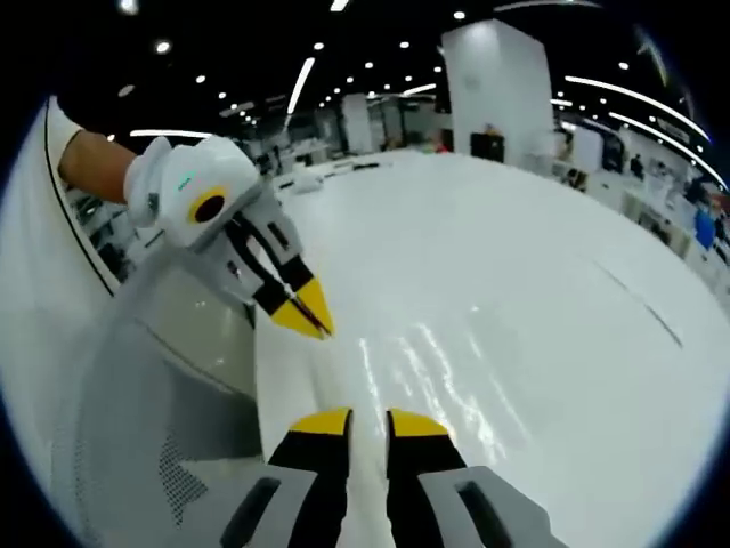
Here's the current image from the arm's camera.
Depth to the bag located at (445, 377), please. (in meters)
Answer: about 0.208 meters
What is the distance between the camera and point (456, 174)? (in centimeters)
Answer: about 82.8 centimeters
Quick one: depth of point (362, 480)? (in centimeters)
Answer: about 14.3 centimeters
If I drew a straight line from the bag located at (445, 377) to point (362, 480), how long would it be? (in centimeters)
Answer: about 12.0 centimeters
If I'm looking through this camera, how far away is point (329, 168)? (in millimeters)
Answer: about 1209 millimeters
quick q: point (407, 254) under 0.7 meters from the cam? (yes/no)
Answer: yes
